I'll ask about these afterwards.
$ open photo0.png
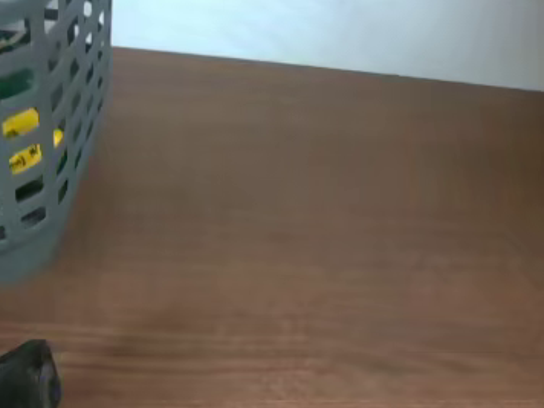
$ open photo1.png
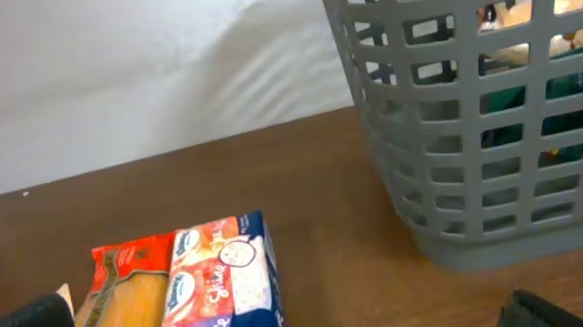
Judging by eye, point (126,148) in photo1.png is 649 millimetres from the camera.
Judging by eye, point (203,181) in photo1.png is 539 millimetres from the camera.
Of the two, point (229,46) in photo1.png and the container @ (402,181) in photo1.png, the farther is point (229,46) in photo1.png.
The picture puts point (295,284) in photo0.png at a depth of 351 millimetres.
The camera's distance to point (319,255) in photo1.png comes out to 364 millimetres.
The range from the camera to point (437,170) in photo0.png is 479 millimetres.
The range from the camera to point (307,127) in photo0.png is 508 millimetres.
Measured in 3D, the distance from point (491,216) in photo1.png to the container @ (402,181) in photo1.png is 60 millimetres.
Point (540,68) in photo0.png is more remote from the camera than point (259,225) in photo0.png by 249 millimetres.
